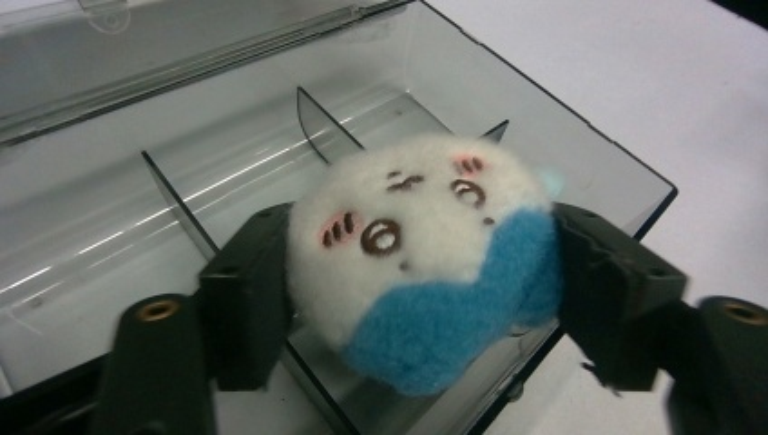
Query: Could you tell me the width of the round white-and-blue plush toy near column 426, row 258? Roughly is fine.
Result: ~6 centimetres
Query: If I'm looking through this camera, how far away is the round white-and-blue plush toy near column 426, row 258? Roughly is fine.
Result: ~7 centimetres
